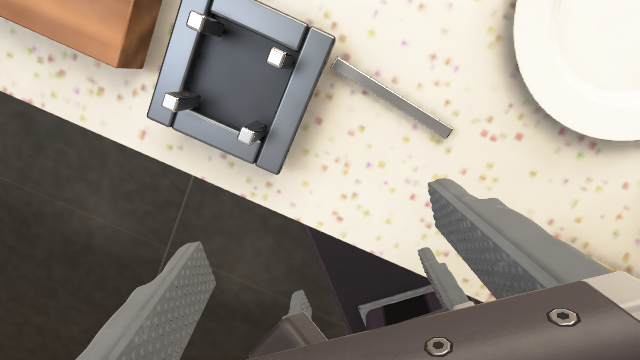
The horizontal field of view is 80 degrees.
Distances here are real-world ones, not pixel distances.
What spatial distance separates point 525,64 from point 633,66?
0.121 m

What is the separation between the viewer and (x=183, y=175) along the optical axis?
1.342m

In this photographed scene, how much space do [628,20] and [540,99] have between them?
0.388 ft

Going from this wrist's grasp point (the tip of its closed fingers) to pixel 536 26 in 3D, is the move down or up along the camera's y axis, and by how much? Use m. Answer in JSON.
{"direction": "up", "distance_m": 0.186}

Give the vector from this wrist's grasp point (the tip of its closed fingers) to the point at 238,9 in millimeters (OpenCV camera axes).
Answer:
(-81, -197, 197)

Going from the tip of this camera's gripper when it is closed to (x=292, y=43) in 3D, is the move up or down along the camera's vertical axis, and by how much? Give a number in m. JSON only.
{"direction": "up", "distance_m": 0.165}

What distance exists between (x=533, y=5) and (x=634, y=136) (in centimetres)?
18.2

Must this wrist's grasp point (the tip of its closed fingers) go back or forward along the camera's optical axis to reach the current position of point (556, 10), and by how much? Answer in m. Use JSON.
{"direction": "forward", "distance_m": 0.215}

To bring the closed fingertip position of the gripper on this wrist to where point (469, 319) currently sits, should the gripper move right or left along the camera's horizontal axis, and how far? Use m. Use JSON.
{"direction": "right", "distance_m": 0.027}

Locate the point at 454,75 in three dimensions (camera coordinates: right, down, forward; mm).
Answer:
(153, -119, 432)

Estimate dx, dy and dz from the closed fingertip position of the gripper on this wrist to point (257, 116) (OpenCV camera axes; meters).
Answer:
(-0.069, -0.097, 0.242)

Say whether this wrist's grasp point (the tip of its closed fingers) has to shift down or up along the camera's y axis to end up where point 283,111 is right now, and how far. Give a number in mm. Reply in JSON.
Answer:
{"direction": "up", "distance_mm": 99}

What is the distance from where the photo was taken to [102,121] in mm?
478

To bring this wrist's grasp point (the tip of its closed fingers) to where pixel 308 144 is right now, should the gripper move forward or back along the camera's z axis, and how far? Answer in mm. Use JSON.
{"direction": "forward", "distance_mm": 282}

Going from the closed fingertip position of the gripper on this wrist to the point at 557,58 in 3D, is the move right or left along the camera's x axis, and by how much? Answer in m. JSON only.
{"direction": "right", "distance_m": 0.254}

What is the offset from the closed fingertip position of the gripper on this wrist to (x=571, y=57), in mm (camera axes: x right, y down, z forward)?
(274, -159, 230)

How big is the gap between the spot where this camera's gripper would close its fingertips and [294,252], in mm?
1232

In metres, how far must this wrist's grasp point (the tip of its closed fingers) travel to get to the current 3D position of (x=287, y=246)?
1.226

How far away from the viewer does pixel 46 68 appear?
18.31 inches

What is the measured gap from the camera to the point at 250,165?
0.479 metres
